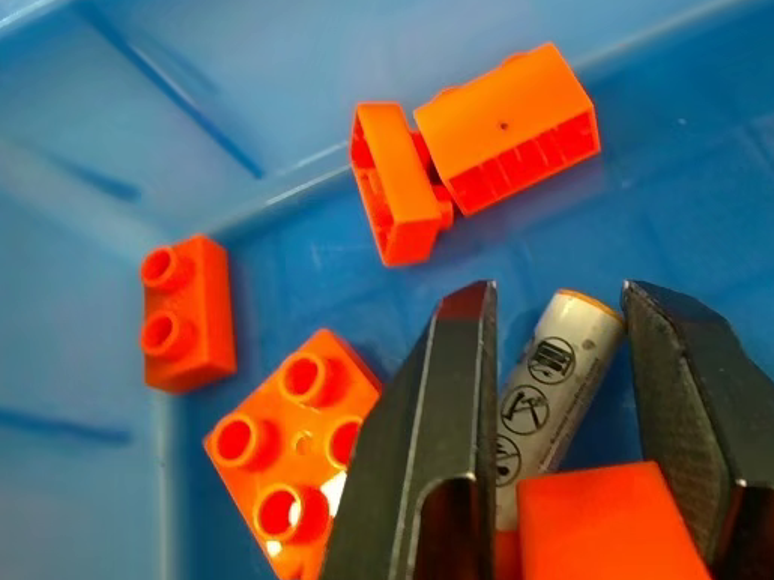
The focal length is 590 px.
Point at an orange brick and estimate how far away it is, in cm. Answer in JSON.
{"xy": [613, 541], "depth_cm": 6.1}
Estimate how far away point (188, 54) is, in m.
0.107
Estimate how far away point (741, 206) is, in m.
0.112
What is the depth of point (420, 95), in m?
0.131
